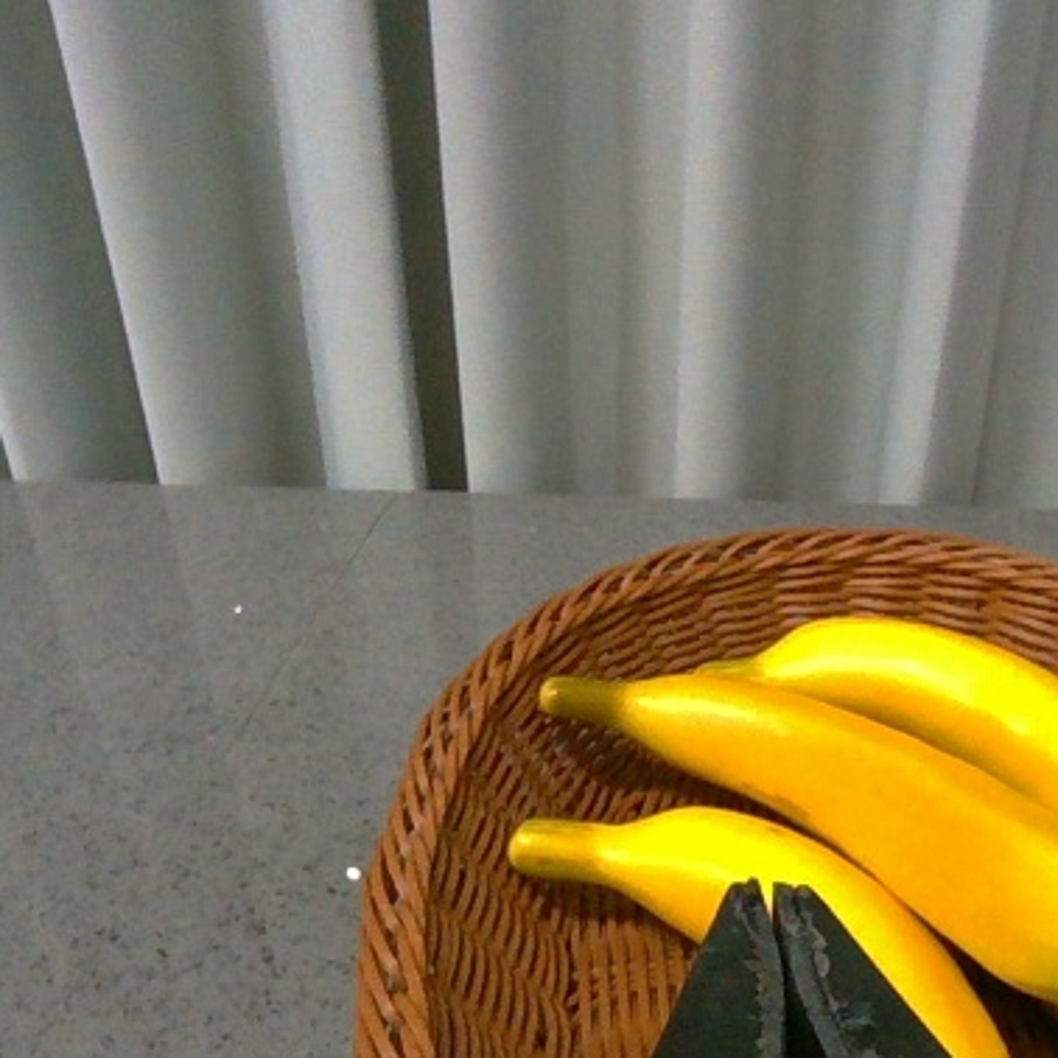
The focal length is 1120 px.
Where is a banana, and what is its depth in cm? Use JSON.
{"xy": [1051, 913], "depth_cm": 22.0}
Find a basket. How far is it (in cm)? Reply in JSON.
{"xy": [516, 995], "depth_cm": 27.2}
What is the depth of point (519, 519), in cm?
58.2
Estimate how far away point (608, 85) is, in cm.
53.4
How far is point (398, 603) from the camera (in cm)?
50.0
